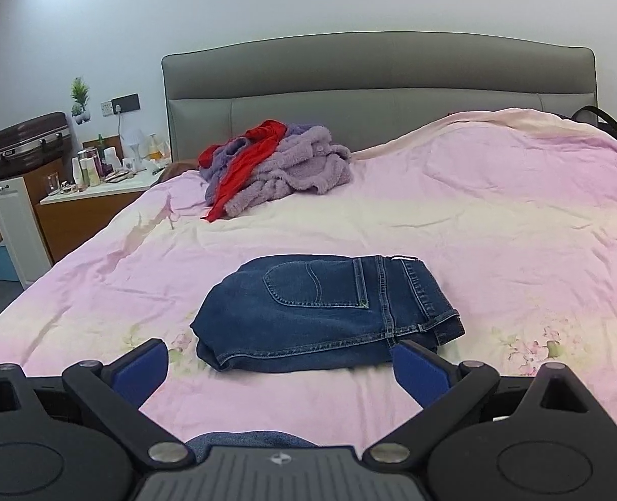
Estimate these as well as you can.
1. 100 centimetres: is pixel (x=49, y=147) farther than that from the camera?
Yes
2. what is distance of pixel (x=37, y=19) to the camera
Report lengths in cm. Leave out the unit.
137
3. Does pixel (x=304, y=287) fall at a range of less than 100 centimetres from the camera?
Yes
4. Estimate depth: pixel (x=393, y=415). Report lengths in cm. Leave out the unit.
40
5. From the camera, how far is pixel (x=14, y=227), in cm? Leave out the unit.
150
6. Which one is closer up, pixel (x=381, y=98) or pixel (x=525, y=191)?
pixel (x=525, y=191)
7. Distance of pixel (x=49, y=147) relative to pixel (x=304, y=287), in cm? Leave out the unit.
167
